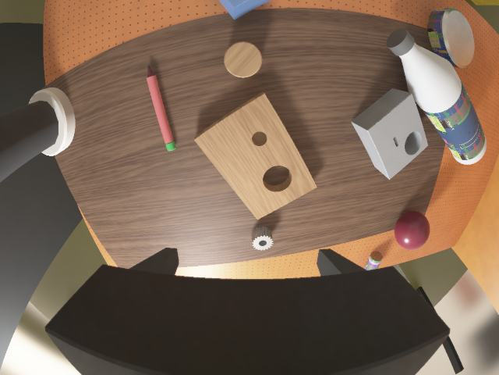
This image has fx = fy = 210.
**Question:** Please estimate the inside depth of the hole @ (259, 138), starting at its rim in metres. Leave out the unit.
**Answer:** 0.009

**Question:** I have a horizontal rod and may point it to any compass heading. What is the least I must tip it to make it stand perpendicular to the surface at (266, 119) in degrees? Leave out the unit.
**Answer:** 90

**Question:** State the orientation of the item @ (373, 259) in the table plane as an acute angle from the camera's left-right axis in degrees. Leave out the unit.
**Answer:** 85

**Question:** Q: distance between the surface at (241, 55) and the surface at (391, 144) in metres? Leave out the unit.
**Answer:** 0.183

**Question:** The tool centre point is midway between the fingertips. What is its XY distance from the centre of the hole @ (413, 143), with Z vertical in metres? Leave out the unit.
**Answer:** 0.209

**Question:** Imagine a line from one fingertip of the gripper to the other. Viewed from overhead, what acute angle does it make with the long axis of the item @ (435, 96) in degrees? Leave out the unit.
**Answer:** 27

